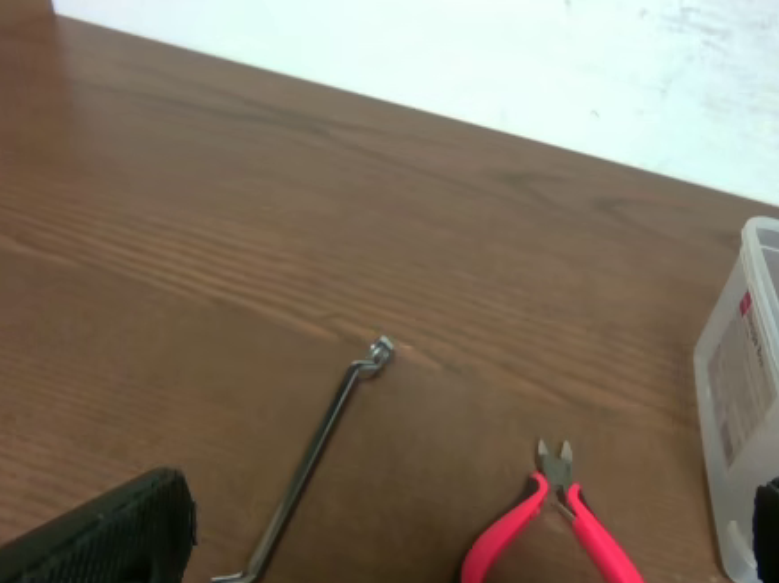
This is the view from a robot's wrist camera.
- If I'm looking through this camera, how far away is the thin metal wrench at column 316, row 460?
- about 10.7 in
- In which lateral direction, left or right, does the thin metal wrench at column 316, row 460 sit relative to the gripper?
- left
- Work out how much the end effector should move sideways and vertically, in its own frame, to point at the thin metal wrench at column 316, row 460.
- 2.9 in left; 4.5 in down
